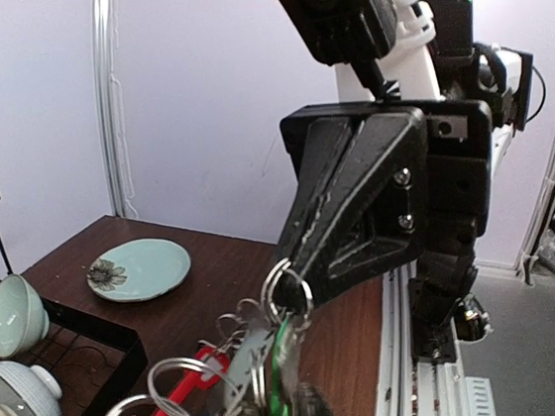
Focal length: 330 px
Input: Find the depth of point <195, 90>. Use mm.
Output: 682 mm
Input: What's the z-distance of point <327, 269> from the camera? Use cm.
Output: 10.4 cm
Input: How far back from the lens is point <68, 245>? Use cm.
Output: 65.9 cm
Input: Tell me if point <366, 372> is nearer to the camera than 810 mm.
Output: Yes
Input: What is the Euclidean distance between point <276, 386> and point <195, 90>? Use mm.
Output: 695 mm
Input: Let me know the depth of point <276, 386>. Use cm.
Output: 8.5 cm
